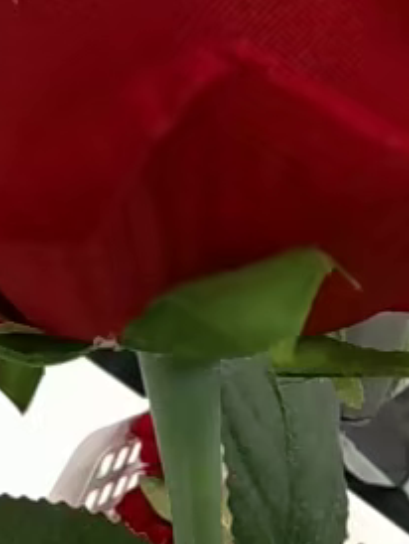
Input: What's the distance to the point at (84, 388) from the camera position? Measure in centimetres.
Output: ~94.1 cm.
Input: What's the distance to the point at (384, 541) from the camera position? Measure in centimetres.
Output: ~74.3 cm.
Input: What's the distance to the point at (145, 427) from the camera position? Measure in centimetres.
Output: ~68.6 cm.
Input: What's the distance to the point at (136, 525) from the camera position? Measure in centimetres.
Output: ~66.1 cm.
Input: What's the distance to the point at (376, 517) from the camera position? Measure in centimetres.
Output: ~74.7 cm.
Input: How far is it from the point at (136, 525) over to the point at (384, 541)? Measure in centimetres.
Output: ~25.3 cm.
